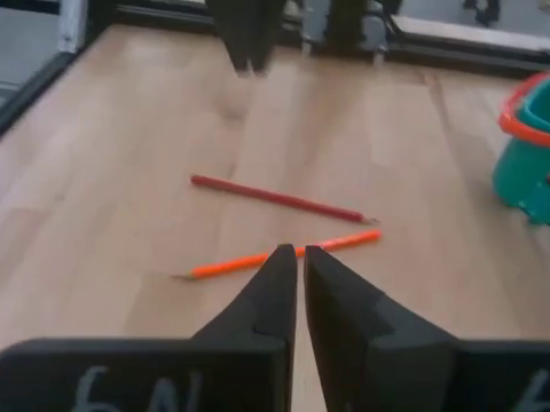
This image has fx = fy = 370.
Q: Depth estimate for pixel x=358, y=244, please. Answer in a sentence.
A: I'd say 32.0 centimeters.
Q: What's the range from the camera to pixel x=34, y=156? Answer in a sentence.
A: I'd estimate 35.2 centimeters.
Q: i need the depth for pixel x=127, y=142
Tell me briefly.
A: Close to 37.9 centimeters.
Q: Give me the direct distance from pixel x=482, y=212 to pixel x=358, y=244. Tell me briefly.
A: Best guess: 14.1 centimeters.
